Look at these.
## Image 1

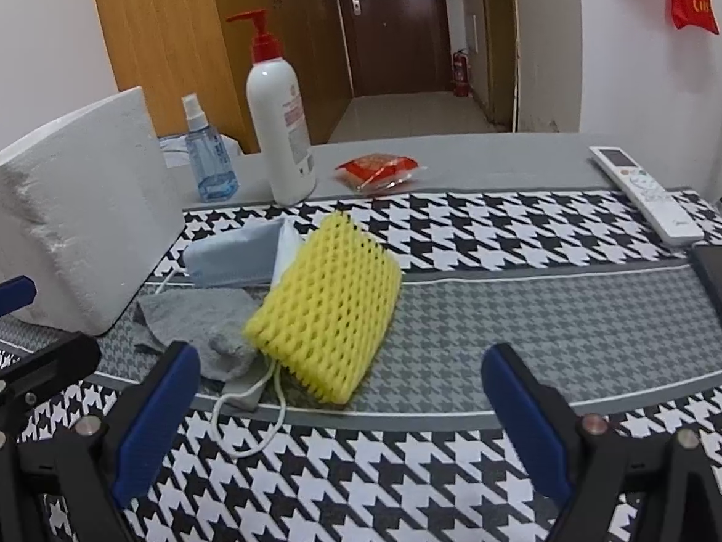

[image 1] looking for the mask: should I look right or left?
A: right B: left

B: left

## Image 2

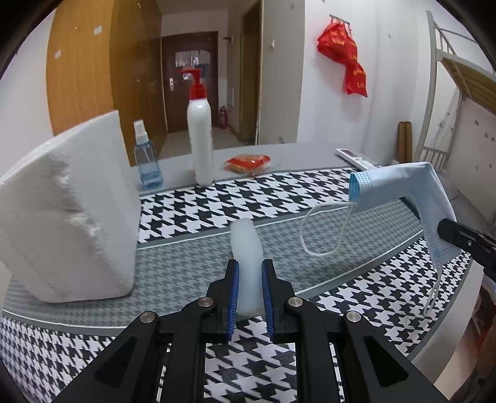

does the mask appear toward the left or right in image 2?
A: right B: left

A: right

